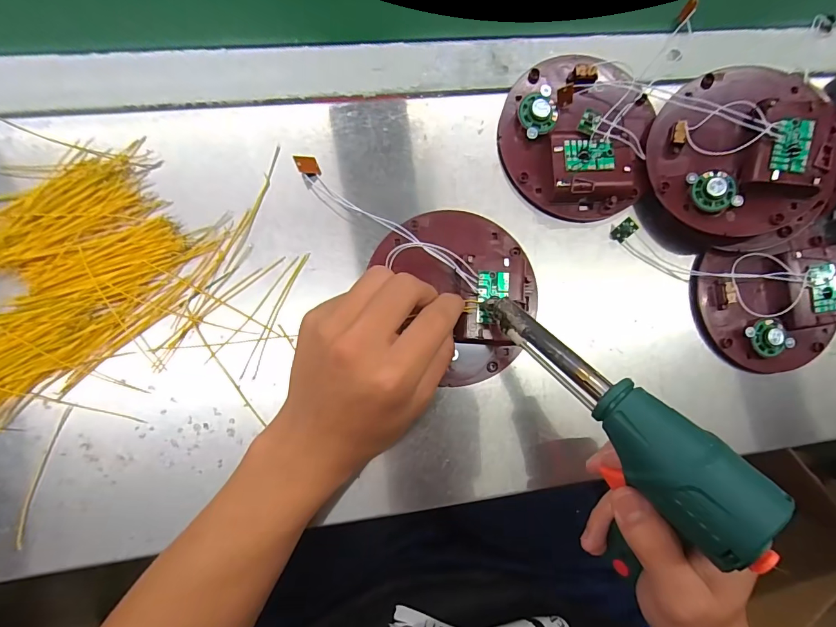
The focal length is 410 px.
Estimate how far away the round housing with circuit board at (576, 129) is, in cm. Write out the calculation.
Endpoints: (576, 55), (576, 222)
True span: about 12.1 cm
Span in the image = 222 - 55 = 167 px
Distance from the camera = focal length * true span / span in the image = 410 * 12.1 / 167 = 29.7 cm
